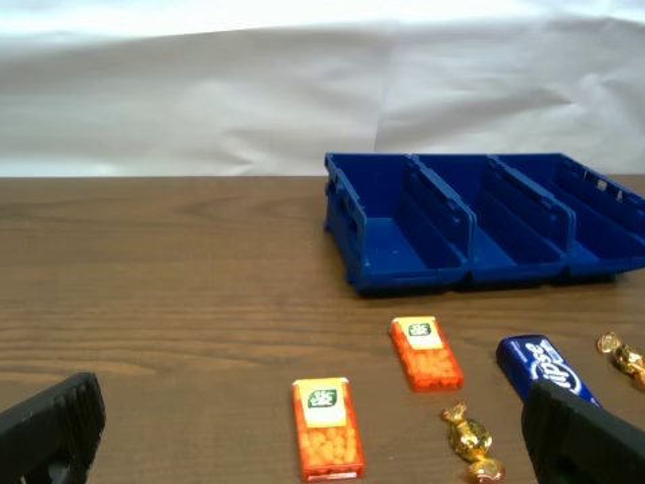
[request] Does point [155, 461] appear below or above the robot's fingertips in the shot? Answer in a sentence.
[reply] Point [155, 461] appears below the robot's fingertips in the shot.
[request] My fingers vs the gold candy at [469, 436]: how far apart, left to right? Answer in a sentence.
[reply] I'd say 3.8 in right.
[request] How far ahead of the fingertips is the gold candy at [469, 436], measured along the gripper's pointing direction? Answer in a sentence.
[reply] The gold candy at [469, 436] is 5.0 in ahead.
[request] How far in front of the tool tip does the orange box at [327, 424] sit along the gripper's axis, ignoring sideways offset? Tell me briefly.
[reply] Close to 4.8 in.
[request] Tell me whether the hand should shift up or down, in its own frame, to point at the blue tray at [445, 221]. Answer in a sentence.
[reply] It's down in the gripper's frame.
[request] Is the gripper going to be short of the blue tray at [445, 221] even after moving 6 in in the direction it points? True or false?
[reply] True.
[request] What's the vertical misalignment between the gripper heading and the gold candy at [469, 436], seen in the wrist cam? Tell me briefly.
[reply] Target offset 6.2 in down.
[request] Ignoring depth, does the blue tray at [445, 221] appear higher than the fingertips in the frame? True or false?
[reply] True.
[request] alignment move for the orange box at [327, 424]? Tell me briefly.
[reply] 0.3 in right and 5.8 in down.
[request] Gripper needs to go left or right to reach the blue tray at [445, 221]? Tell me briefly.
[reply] right
